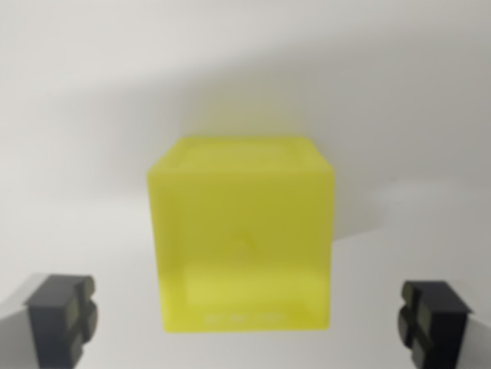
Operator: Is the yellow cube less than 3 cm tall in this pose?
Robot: Nope.
